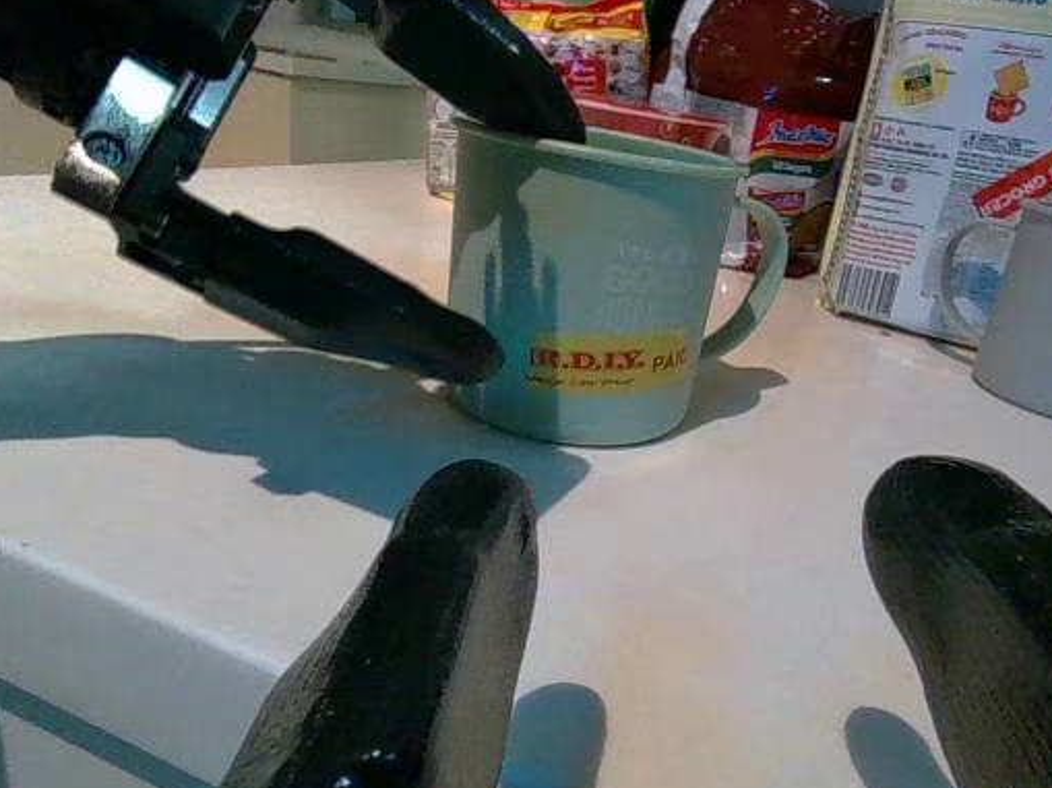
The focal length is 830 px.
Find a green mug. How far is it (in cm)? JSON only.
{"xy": [592, 284], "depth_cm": 21.4}
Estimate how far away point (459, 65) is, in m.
0.191
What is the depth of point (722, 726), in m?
0.141
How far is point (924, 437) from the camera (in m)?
0.298
